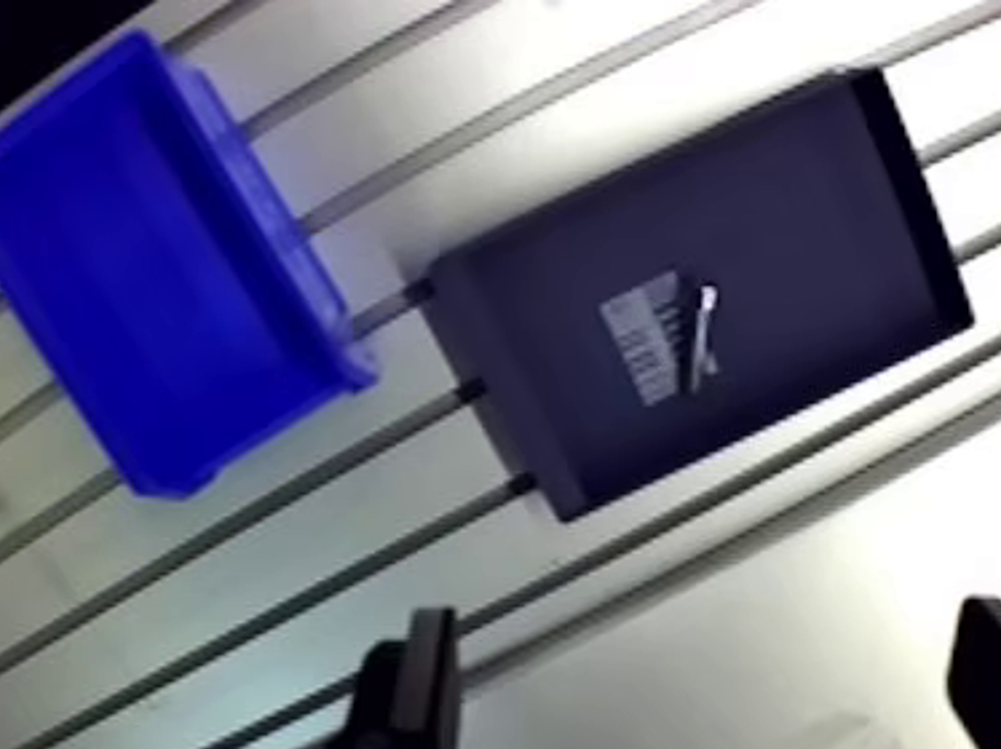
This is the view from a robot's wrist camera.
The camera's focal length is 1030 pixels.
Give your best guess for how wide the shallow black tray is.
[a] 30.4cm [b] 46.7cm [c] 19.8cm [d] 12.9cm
d
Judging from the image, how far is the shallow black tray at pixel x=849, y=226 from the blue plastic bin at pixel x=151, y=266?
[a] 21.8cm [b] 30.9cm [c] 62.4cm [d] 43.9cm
b
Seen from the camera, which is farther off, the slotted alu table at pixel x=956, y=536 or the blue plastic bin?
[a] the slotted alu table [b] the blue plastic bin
a
